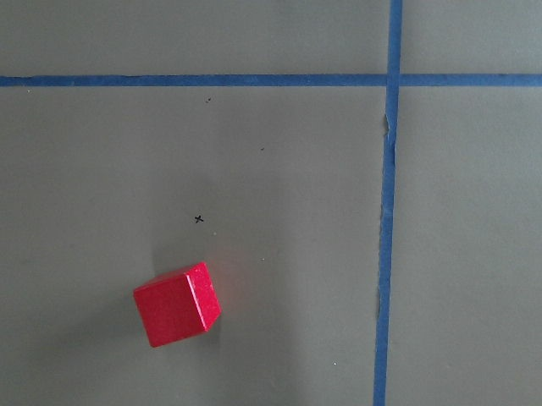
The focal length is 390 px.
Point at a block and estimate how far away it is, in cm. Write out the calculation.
Location: (178, 302)
Opposite edges: (141, 317), (214, 292)
Apparent size = sqrt((214 - 141)^2 + (317 - 292)^2) = 77 px
Real size ≈ 6.4 cm
Depth = focal length * real size / apparent size = 390 * 6.4 / 77 = 32.4 cm
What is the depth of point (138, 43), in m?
0.354
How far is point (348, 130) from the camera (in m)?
0.339
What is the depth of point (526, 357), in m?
0.334
